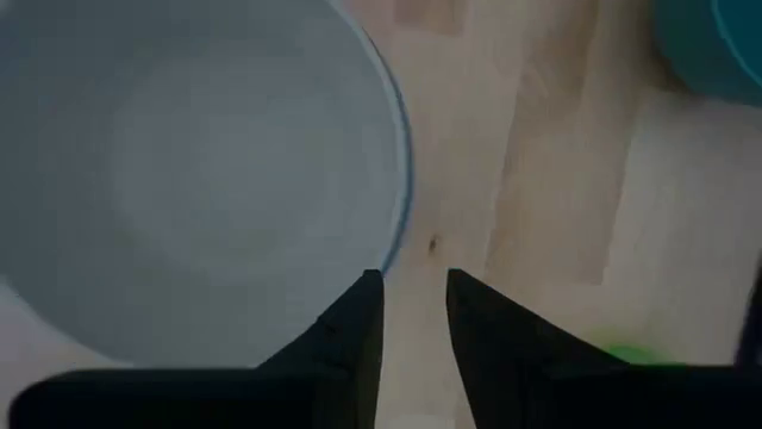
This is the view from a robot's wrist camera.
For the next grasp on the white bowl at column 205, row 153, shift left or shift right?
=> left
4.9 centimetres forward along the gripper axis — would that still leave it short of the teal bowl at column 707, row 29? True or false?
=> true
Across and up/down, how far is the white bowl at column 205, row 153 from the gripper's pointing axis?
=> 9.9 centimetres left, 2.1 centimetres up
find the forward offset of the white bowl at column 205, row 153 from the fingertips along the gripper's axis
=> about 9.4 centimetres
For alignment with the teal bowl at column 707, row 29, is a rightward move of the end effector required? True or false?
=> true
